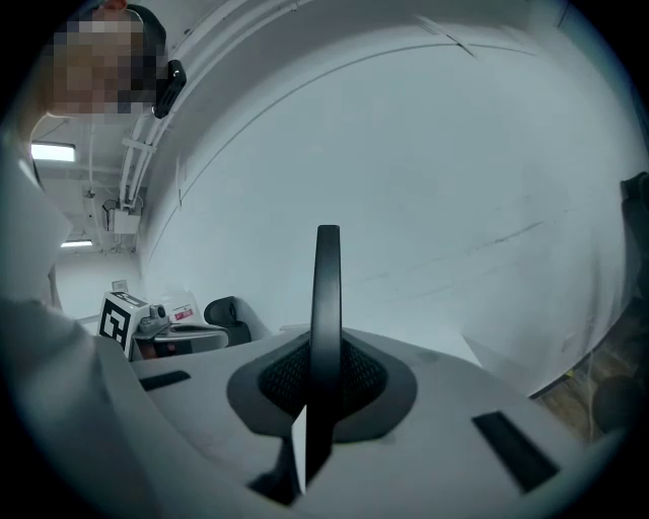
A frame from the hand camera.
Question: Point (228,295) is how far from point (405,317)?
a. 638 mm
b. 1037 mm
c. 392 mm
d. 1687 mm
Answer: b

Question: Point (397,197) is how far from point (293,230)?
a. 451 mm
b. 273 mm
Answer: a

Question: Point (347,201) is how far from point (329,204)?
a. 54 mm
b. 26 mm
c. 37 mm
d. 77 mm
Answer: d

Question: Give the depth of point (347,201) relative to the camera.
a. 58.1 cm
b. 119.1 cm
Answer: a

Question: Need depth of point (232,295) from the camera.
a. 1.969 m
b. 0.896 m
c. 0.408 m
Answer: b

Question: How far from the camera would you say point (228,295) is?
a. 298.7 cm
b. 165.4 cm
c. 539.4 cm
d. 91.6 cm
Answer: d

